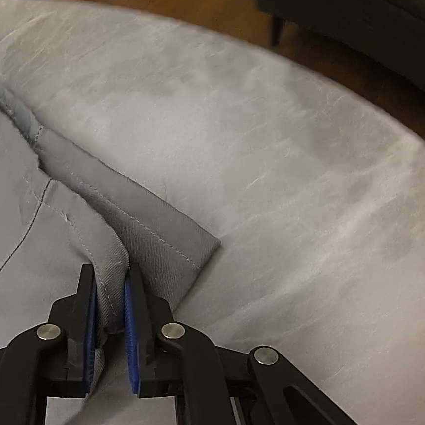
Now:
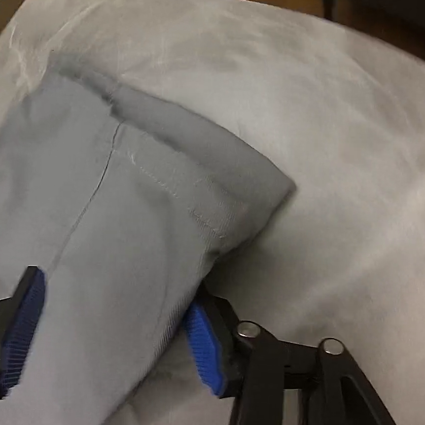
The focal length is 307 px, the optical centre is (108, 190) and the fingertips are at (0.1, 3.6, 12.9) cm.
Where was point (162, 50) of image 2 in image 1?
[104, 69]
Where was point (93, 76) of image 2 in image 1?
[23, 111]
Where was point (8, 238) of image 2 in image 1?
out of view
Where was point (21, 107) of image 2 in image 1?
out of view
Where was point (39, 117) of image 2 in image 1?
out of view
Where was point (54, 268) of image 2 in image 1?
out of view
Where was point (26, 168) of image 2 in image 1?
out of view
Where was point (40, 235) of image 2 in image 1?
out of view
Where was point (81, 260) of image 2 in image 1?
[6, 302]
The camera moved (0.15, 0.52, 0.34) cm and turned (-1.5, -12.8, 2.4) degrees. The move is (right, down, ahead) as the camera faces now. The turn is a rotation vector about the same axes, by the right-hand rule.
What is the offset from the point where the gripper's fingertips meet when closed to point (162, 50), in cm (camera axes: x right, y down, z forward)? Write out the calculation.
In image 1: (104, 69)
Lens distortion: too large to triangulate
Estimated depth ≈ 16.9 cm
Right of the camera ≈ 3.3 cm
Down from the camera ≈ -8.5 cm
From the fingertips = (right, down, depth) − fingertips = (3.3, -8.5, 16.9) − (0.1, 3.6, 12.9) = (3.2, -12.1, 4.0) cm
Would the fingertips close on that exact spot? no
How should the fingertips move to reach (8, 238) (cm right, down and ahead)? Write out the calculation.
In image 1: out of view, so can't triangulate
Estimated depth ≈ 22.2 cm
Right of the camera ≈ -7.6 cm
Down from the camera ≈ 3.7 cm
From the fingertips = (right, down, depth) − fingertips = (-7.6, 3.7, 22.2) − (0.1, 3.6, 12.9) = (-7.7, 0.1, 9.3) cm
Would the fingertips close on that exact spot? no
